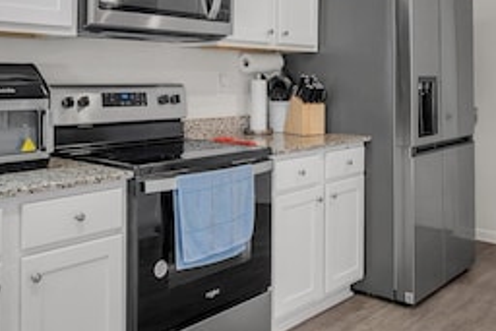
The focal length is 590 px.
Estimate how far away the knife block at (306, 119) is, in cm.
333.2
